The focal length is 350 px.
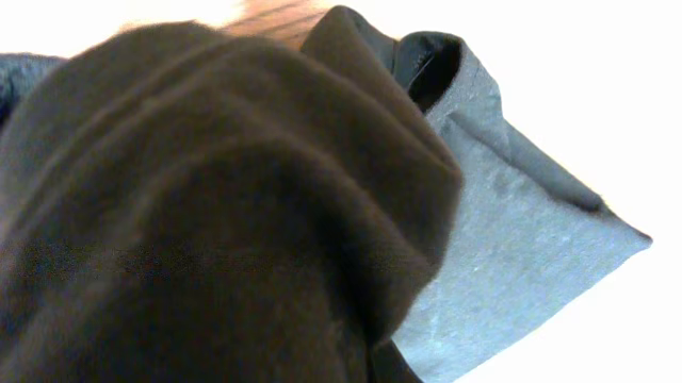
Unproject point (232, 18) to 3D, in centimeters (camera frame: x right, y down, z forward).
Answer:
(-5.0, -8.0, 15.7)

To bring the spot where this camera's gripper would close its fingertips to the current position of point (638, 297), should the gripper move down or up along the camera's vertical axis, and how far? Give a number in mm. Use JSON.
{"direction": "down", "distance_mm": 45}

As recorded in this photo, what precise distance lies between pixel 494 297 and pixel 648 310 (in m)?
0.130

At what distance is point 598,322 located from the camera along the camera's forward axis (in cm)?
27.2

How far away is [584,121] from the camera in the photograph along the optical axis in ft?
0.611

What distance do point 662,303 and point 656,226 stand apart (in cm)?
8.3

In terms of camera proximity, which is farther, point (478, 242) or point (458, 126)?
point (478, 242)

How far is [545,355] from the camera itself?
0.293 meters

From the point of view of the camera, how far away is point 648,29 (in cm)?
16.3

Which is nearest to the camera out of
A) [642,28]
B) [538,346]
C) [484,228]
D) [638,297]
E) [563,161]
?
[642,28]

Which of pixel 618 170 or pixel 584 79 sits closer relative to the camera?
pixel 584 79

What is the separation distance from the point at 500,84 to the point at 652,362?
30.5 cm

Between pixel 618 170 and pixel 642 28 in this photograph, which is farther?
pixel 618 170

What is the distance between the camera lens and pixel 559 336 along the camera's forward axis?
11.02 inches

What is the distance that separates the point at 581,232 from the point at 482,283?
71 millimetres

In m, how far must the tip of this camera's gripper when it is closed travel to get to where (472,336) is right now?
0.216

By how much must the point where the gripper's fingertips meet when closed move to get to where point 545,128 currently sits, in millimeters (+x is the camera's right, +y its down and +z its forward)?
(111, -69, 93)

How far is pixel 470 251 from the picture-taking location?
0.749ft

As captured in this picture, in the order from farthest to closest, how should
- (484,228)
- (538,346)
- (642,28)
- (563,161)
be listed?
(538,346)
(484,228)
(563,161)
(642,28)

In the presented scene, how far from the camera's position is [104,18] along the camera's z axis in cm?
15.7

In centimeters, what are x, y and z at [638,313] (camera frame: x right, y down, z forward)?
(23.1, 9.4, 26.7)

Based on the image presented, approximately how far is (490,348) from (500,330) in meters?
0.022

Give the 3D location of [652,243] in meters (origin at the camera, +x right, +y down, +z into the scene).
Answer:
(0.208, 0.034, 0.229)

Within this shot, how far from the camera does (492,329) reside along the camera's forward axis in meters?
0.265

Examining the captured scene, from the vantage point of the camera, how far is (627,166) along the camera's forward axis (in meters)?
0.201

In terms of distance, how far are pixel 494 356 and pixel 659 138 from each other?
0.201m
